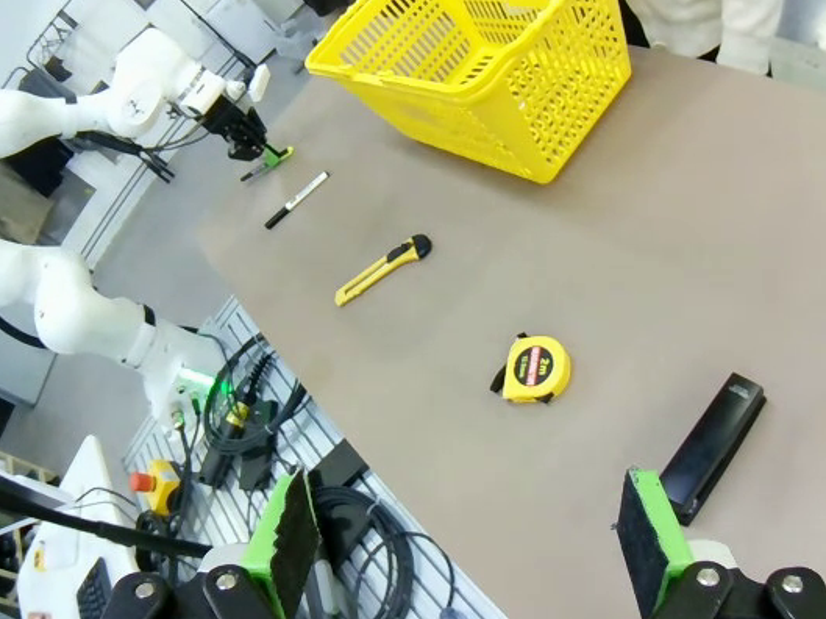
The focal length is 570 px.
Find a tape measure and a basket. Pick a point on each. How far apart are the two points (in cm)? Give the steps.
Tape measure: at (537, 371), depth ≈ 49.7 cm
Basket: at (506, 55), depth ≈ 45.3 cm
Offset in the image plane ≈ 27.4 cm
Depth offset = 49.7 - 45.3 = 4.4 cm
Distance = √(offset in the image plane² + depth offset²) = √(27.4² + 4.4²) = 27.8 cm
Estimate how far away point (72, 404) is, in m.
3.293
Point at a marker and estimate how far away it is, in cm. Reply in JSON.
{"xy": [322, 177], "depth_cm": 87.0}
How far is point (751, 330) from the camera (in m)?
0.433
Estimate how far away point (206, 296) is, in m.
2.741
